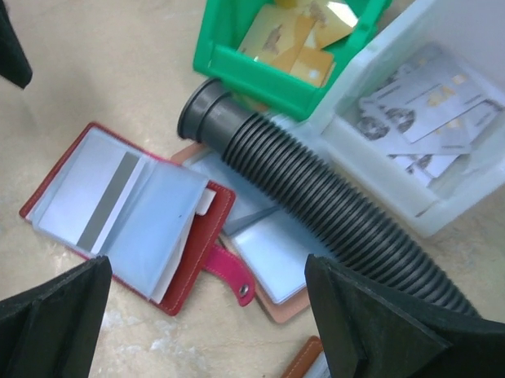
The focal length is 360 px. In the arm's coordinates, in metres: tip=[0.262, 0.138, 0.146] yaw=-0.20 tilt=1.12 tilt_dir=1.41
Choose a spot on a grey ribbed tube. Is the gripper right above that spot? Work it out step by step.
Grey ribbed tube: at (370, 243)
Spot straight below the gripper: (219, 299)
Offset right in the picture: about 0.097 m
Offset up in the picture: about 0.027 m
Picture right, in the arm's axes = (cos(yaw), sin(yaw)) = (cos(-0.20), sin(-0.20)) = (0.980, -0.199)
Picture up, in the arm's axes = (-sin(yaw), cos(yaw)) = (0.199, 0.980)
Move = offset right * picture right + offset up * picture up = 0.097 * (0.980, -0.199) + 0.027 * (0.199, 0.980) = (0.100, 0.007) m
Target = tip + move = (0.262, 0.138) + (0.100, 0.007) = (0.362, 0.145) m
Length of the move = sqrt(0.100^2 + 0.007^2) = 0.100 m
Lined up (within 0.02 m)? 0.100 >= 0.02, so no
